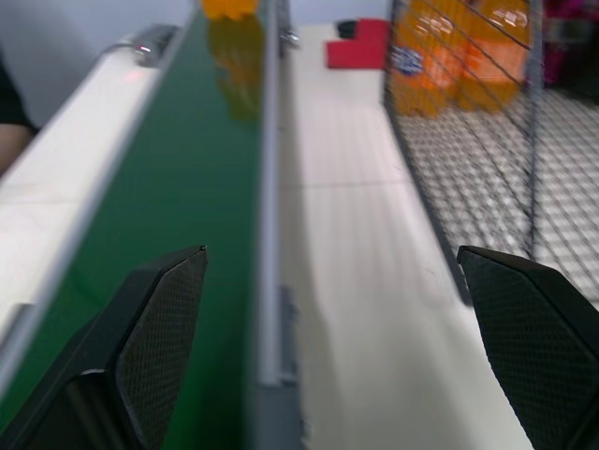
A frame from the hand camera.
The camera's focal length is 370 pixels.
(1) Say which is more distant from the camera: the spot at pixel 380,230 or the spot at pixel 488,284.
Solution: the spot at pixel 380,230
(2) Looking at this photo, what's the depth of the spot at pixel 426,240?
Solution: 26.0 cm
(3) What is the Euclidean distance between the spot at pixel 151,95 and the spot at pixel 426,240?
Solution: 23.7 cm
(4) Measure how much further back the spot at pixel 414,144 is relative to the spot at pixel 396,282.
Solution: 11.3 cm
(5) Distance of the spot at pixel 535,322 from camera < 9.3 cm?
Solution: yes
